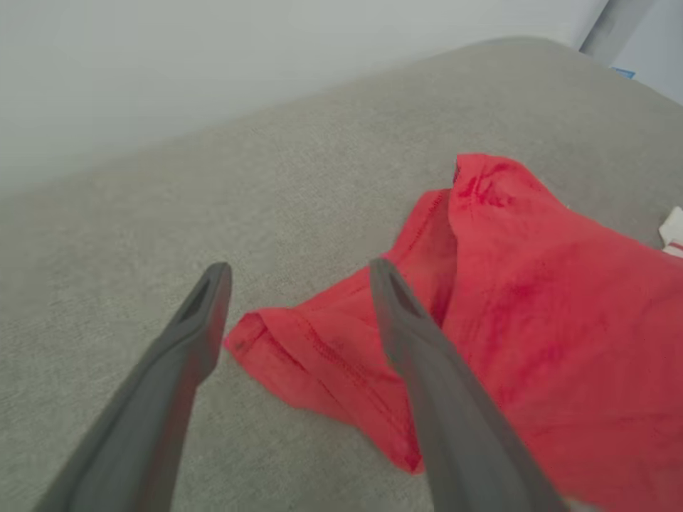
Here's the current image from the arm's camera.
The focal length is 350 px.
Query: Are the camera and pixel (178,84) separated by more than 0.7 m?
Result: no
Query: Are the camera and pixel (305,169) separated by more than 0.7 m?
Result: no
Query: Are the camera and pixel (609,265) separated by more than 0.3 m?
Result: no
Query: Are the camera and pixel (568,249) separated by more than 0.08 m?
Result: yes
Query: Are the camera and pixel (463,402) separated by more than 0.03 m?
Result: yes
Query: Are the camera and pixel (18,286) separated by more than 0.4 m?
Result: no
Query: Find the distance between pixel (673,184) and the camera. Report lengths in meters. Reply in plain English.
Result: I'd estimate 0.328 m.
